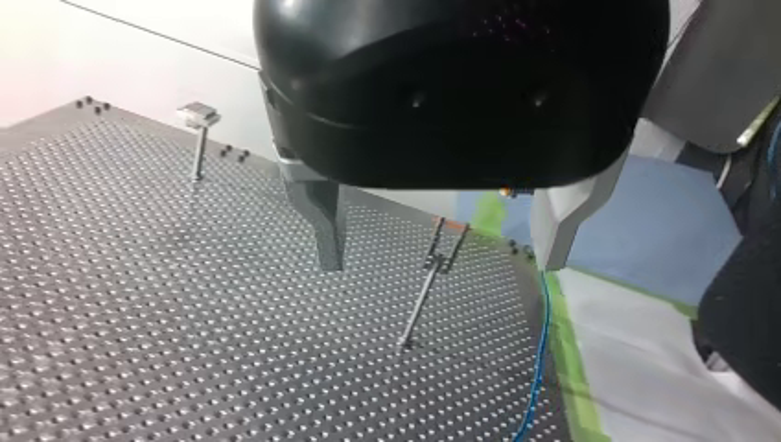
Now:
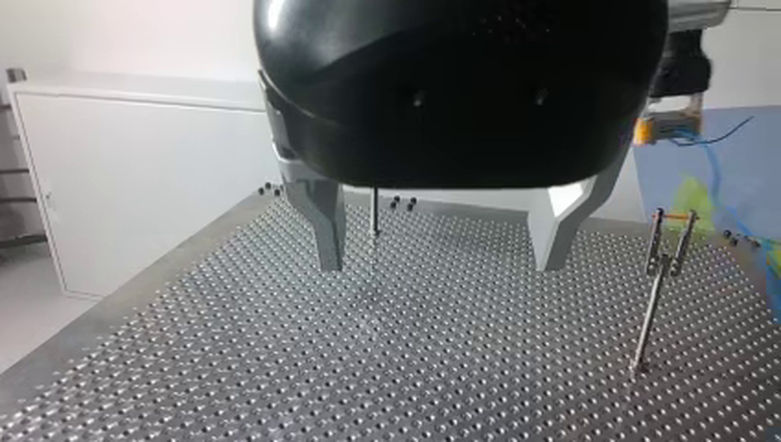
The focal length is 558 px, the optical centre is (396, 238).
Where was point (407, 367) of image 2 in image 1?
[196, 316]
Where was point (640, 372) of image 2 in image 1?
[404, 348]
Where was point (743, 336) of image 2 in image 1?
[495, 330]
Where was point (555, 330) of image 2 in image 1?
[345, 302]
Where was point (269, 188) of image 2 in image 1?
[89, 103]
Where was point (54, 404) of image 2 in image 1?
out of view
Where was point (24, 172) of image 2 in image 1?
out of view
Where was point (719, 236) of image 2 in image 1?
[505, 244]
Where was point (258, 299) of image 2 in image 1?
[50, 222]
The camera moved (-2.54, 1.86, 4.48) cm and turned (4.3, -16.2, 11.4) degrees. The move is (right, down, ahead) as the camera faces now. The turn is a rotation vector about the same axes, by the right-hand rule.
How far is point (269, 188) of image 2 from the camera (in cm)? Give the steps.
Match in image 1: (89, 103)
Lens distortion: small
With the camera's turn undone = (89, 103) rotated by (-4.3, 16.2, -11.4) degrees = (259, 200)
Shift in y = 200 - 188 = 12 px
Pixels from centre = 200 - 238 = -38 px
Depth = (focal length × move down - pixels from centre × move ahead) / shift = (558 × 1.86 - (-38) × 4.48) / 12 = (1037.88 - (-170.24)) / 12 = 1208.12 / 12 = 100.7 cm
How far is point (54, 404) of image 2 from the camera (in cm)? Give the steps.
Match in image 1: out of view, so can't triangulate
Depth ≈ 49.2 cm
